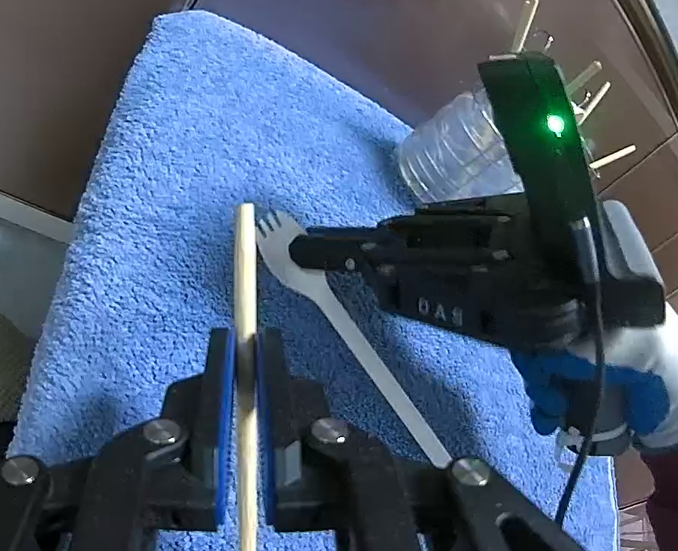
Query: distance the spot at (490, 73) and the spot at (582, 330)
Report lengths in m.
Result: 0.102 metres.
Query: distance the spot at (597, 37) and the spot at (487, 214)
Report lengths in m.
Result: 0.321 metres.
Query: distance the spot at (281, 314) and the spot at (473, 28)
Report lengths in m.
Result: 0.316 metres.
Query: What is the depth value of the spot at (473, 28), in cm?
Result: 36.6 centimetres.
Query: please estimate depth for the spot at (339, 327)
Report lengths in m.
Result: 0.256 metres.
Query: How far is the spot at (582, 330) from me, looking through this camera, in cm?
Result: 16.4 centimetres.
